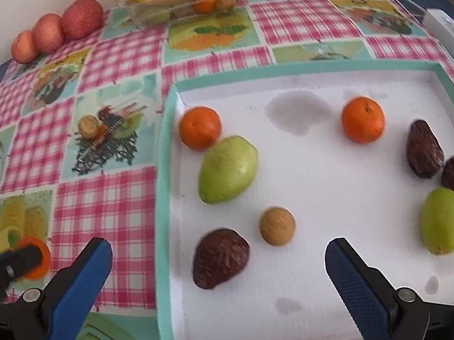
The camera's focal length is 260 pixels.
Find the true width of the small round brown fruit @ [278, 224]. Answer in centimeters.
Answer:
2.4 centimeters
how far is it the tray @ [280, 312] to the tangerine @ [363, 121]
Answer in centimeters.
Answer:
15.5 centimeters
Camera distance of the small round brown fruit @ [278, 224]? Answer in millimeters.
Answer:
163 millimeters
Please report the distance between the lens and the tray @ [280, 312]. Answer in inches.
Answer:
6.1 inches
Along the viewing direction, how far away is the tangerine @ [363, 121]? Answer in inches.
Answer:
7.0 inches
